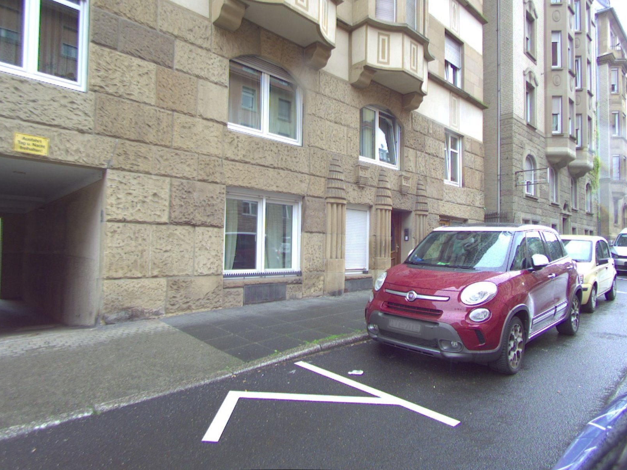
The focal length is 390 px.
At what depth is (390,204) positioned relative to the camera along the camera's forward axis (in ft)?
34.2

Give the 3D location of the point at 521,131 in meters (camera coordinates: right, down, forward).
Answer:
(9.13, -4.40, 17.70)

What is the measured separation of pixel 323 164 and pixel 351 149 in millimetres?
1062

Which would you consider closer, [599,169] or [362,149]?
[362,149]

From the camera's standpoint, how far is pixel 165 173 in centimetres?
632

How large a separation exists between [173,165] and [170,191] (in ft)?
1.41

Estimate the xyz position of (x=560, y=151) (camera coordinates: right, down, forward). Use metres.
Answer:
(12.24, -4.01, 20.18)

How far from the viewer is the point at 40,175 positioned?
6.53 meters

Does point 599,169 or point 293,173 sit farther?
point 599,169

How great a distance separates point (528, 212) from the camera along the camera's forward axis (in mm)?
18062

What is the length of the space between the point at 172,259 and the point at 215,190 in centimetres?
142

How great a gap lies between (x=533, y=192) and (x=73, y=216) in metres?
18.4

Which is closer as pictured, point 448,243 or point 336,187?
point 448,243

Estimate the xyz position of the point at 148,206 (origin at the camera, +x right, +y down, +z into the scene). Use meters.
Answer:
(-2.64, -0.43, 6.06)

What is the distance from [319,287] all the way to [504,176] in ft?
40.6

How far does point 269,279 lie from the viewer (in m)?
7.78

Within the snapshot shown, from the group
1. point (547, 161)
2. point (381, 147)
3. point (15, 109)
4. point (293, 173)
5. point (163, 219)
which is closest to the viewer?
point (15, 109)

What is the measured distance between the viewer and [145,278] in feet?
19.9

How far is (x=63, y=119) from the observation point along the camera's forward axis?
17.2ft

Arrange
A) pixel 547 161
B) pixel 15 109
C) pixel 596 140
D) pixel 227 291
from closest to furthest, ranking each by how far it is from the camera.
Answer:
pixel 15 109, pixel 227 291, pixel 547 161, pixel 596 140

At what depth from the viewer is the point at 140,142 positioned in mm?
6012

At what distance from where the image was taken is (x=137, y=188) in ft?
19.6

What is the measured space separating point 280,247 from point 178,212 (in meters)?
4.29
